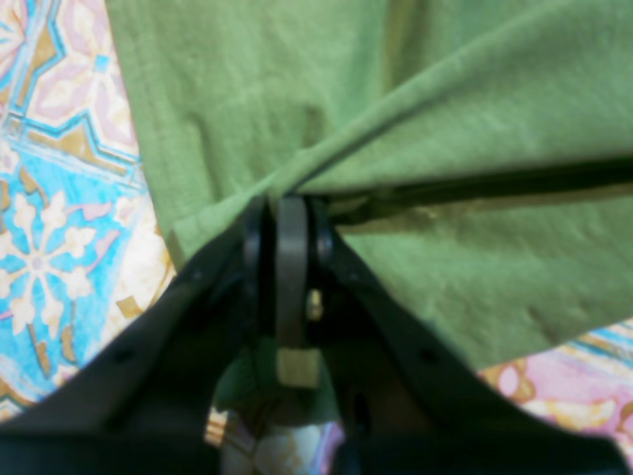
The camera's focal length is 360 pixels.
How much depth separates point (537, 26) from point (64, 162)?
4.7 cm
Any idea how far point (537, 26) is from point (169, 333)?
11.8 cm
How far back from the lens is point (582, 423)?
10.5 cm
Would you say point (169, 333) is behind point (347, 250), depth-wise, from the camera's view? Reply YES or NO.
NO
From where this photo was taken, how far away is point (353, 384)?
8.0 cm
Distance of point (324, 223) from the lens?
9.6 cm
